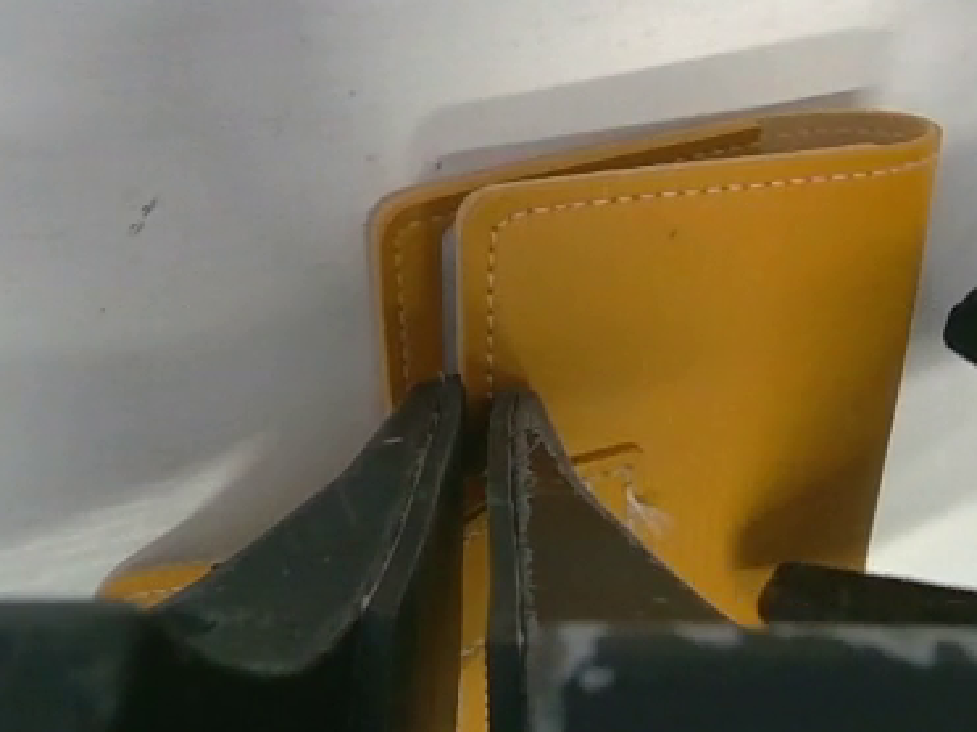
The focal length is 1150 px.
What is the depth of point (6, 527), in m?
0.143
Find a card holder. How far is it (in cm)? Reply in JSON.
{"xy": [664, 277], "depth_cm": 14.9}
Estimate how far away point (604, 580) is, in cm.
8.3
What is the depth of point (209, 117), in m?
0.129
